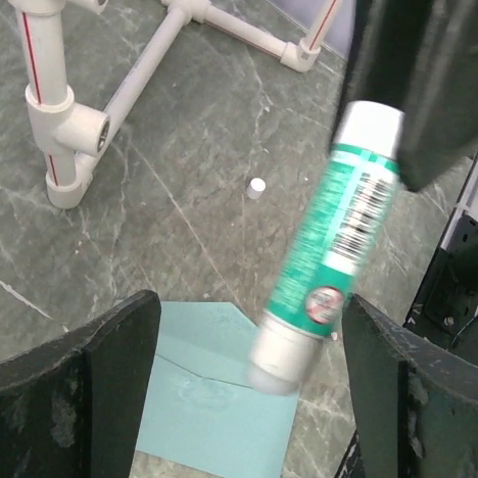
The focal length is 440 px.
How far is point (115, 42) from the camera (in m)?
0.599
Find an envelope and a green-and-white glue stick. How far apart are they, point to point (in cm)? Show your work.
Envelope: pixel (217, 426), depth ≈ 44.3 cm
Green-and-white glue stick: pixel (346, 213), depth ≈ 10.9 cm
Gap in the image plane ≈ 20.1 cm
Depth gap = 44.3 - 10.9 = 33.4 cm
Straight-line distance = sqrt(gap in the image plane^2 + depth gap^2) = sqrt(20.1^2 + 33.4^2) = 39.0 cm
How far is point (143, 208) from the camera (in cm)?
51.4
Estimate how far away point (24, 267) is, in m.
0.444
